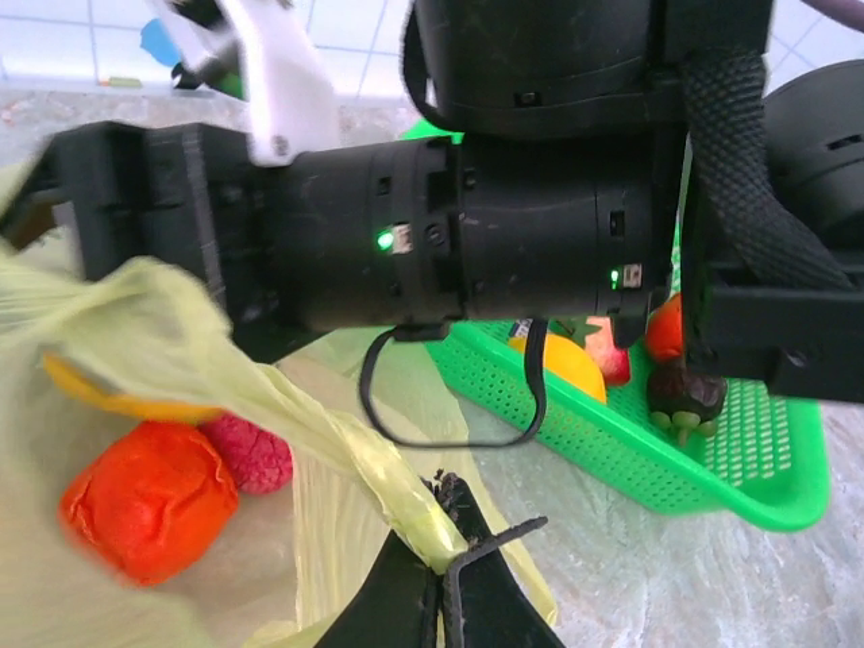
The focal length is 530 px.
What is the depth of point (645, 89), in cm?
10.4
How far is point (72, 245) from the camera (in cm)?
12.6
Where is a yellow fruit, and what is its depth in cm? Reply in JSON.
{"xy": [569, 361], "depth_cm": 37.4}
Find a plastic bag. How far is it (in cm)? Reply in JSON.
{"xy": [145, 331], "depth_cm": 12.9}
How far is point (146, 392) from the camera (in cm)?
13.3
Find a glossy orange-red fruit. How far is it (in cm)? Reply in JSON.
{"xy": [149, 506], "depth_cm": 23.0}
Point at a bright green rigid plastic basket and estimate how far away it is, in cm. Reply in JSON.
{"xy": [763, 466], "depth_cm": 38.0}
